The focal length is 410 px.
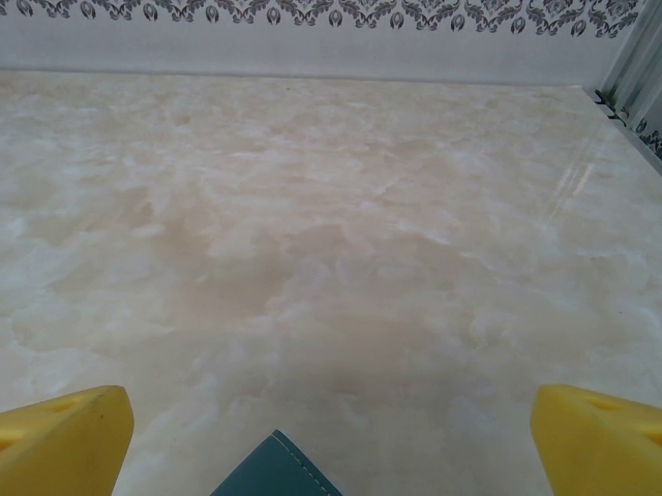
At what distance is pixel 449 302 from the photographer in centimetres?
21.7

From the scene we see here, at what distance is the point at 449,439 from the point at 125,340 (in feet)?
0.51

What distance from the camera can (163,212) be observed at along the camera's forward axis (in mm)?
258

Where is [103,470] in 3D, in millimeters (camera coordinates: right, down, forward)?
(-47, 45, 83)

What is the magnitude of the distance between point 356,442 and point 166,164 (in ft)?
0.75

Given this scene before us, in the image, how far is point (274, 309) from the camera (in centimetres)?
21.1

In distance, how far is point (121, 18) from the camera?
392mm

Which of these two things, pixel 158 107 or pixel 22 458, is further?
pixel 158 107

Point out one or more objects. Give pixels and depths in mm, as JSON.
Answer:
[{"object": "teal holder", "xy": [275, 470], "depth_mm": 143}]

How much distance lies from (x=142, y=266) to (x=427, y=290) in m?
0.16

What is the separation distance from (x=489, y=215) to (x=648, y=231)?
0.334 ft

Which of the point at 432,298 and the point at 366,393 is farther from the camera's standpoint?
the point at 432,298

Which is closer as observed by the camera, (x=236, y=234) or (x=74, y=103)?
(x=236, y=234)

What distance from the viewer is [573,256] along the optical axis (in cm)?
24.3

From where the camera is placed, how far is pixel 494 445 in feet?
0.55

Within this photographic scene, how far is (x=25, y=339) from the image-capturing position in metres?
0.19

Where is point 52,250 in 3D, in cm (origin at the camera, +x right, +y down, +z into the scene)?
(-16.1, -0.1, 23.3)

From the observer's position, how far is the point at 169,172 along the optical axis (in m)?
0.29
